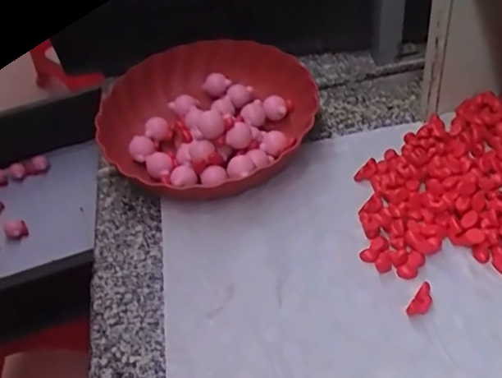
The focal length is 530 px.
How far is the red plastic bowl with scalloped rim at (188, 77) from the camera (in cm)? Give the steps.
Edges: (94, 119), (315, 119)
True size ≈ 25.0 cm
Size in the image = 315 - 94 = 221 px
Depth = focal length · true size / size in the image = 530 · 25.0 / 221 = 60.0 cm
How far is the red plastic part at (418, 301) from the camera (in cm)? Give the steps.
Edges: (429, 284), (408, 316)
True size ≈ 3.2 cm
Size in the image = √((429 - 408)² + (316 - 284)²) = 38 px
Depth = focal length · true size / size in the image = 530 · 3.2 / 38 = 44.6 cm
